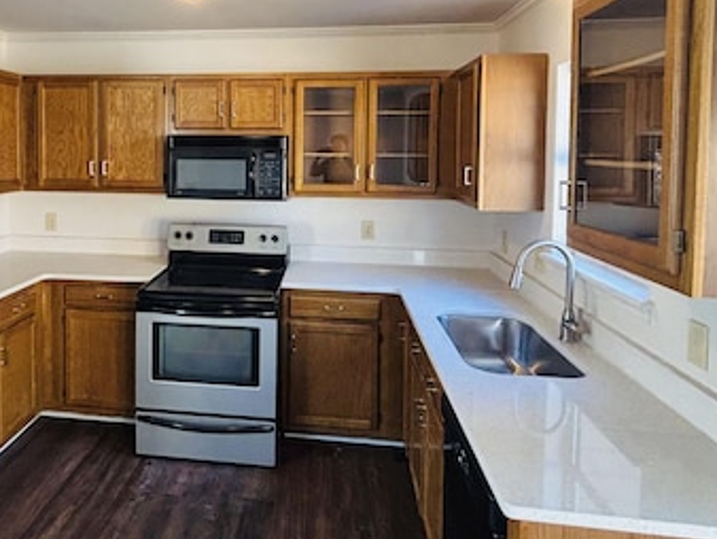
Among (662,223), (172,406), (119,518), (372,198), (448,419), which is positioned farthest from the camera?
(372,198)

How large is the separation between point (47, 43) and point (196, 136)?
1.31m

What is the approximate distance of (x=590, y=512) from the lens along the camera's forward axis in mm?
1426

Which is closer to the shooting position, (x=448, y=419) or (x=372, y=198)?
(x=448, y=419)

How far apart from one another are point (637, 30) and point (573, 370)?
1.25m

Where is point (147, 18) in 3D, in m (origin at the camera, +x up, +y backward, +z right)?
(1.45, -3.11, -1.21)

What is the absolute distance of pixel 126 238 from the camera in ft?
12.5

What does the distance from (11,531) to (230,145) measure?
7.09ft

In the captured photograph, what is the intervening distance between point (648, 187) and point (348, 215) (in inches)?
98.0

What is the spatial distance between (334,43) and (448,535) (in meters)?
2.72

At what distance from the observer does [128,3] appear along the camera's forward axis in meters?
2.74

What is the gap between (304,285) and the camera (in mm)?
3269

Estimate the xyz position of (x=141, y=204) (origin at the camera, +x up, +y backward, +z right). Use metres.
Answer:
(0.43, -3.77, -1.46)

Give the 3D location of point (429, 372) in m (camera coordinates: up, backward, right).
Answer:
(-0.37, -2.42, 0.24)

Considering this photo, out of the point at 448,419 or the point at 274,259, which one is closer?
the point at 448,419

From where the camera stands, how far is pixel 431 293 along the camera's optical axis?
3.16 m

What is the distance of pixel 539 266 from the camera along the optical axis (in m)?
2.99

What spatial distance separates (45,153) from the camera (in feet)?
11.2

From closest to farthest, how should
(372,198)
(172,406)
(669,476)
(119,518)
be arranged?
(669,476) < (119,518) < (172,406) < (372,198)

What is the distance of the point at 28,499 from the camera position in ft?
8.93

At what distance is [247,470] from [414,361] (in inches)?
42.0

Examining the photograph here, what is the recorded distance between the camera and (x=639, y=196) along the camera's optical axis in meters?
1.49

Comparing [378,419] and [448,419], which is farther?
[378,419]
